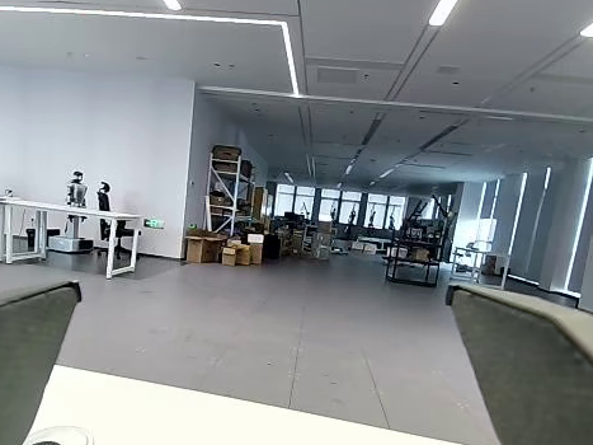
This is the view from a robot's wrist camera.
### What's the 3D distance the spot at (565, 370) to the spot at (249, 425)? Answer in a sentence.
I get 14.8 inches.

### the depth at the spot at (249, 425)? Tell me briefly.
About 14.7 inches.

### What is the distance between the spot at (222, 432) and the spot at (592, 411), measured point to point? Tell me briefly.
Roughly 14.5 inches.

